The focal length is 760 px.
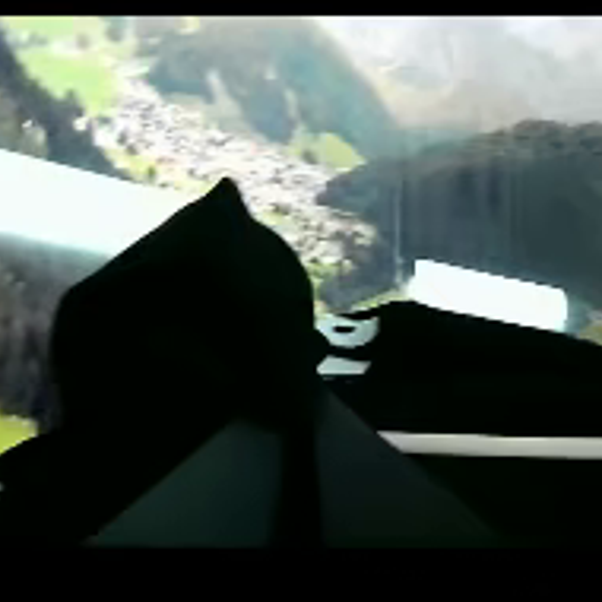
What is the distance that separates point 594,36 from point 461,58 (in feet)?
0.835

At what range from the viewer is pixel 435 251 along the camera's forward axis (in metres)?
0.667

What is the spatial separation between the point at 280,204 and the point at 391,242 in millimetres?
114

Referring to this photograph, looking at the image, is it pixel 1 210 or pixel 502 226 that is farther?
pixel 502 226

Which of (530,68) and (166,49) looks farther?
(530,68)

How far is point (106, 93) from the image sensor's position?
1.629 feet

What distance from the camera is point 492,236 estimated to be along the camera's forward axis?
718 mm

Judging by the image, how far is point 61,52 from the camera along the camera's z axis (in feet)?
1.582

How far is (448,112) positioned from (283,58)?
0.621ft

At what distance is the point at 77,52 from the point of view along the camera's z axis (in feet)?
1.605

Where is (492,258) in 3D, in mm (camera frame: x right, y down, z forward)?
(178, -40, 711)

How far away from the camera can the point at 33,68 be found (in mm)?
469

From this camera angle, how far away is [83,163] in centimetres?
47.8

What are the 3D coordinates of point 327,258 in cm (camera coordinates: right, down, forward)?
(2.1, -3.3, 59.1)

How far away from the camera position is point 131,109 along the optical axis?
506 millimetres

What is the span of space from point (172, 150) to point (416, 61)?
0.287 metres

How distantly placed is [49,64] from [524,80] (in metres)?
0.511

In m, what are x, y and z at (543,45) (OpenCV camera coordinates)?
(0.262, -0.276, 0.826)

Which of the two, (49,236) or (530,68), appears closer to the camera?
(49,236)

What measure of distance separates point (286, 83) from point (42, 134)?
0.684 ft

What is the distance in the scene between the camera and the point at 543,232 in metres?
0.767
